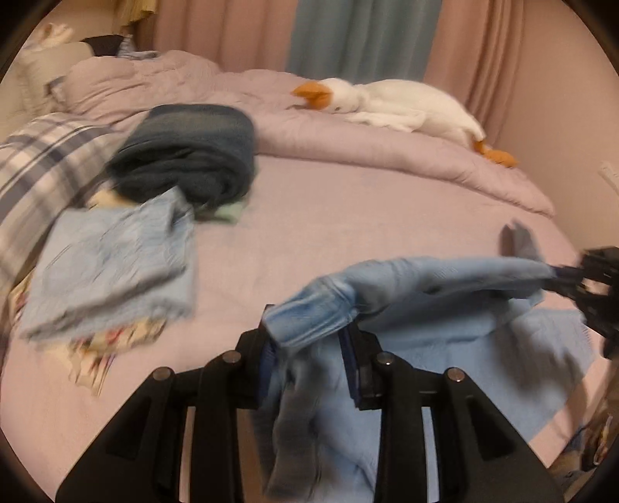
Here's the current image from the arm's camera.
Comparing how far the spot at (325, 252) and the spot at (431, 379) are from the camera, the farther is the spot at (325, 252).
Of the spot at (450, 246) and the spot at (129, 264), the shallower in depth is the spot at (129, 264).
Comparing the spot at (211, 71) and the spot at (281, 227), the more distant object is the spot at (211, 71).
The distance between the camera and the spot at (235, 192) comes out to 266 millimetres.
